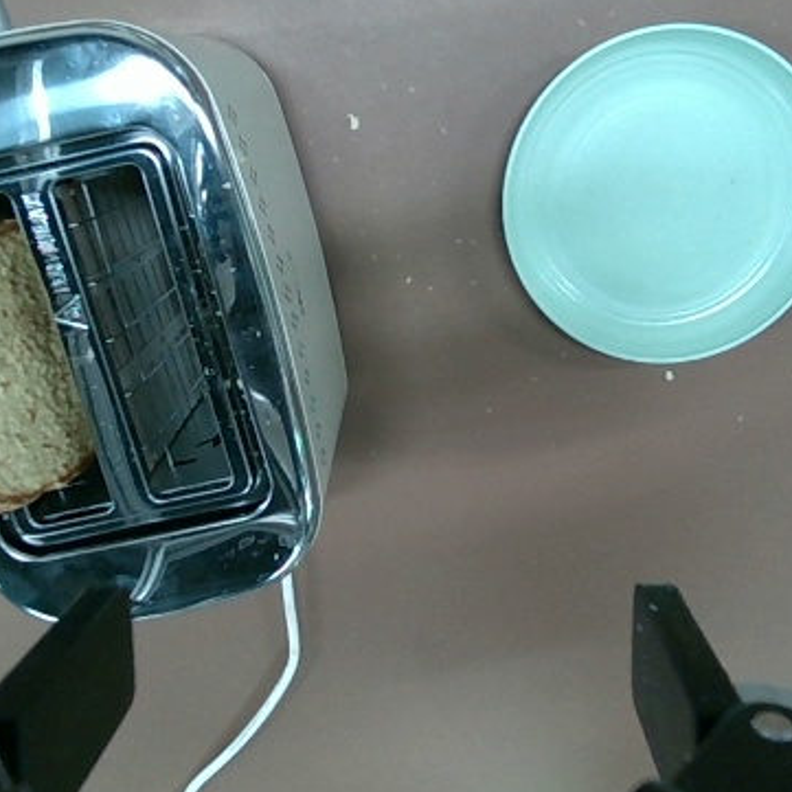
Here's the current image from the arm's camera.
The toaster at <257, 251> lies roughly 20 cm from the fingertips.
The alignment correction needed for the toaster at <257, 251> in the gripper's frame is 6 cm left and 6 cm up.
